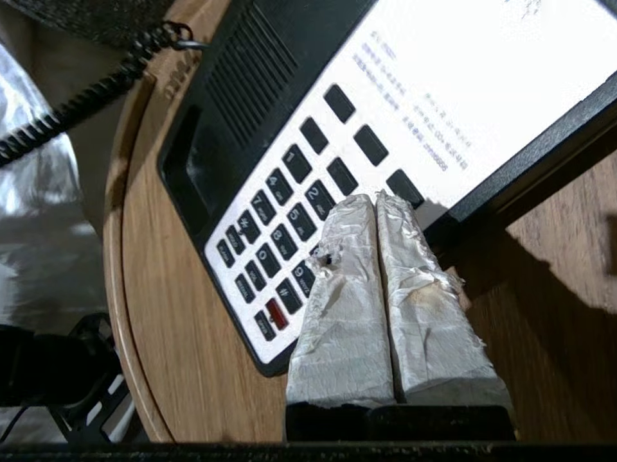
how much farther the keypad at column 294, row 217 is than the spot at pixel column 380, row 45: 38 mm.
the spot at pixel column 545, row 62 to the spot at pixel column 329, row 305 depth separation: 29 mm.
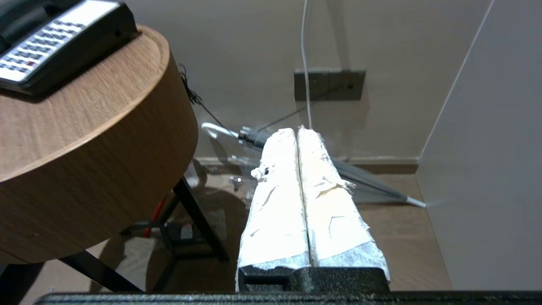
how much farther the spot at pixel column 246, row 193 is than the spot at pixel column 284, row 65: 278 mm.
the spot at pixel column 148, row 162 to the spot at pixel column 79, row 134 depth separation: 63 mm.
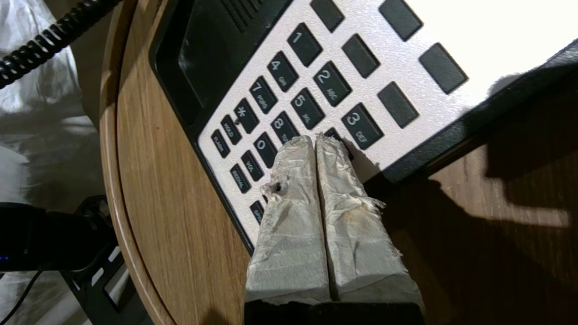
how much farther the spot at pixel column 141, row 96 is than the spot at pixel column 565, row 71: 185 mm.
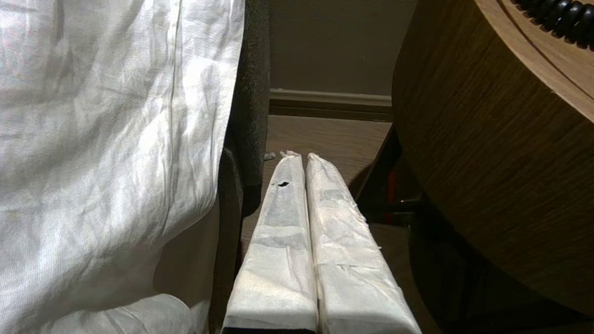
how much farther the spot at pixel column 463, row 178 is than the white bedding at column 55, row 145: 142 mm.
